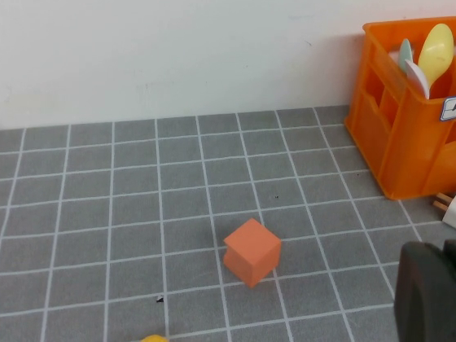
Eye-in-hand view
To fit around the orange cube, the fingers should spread 5.0 cm.
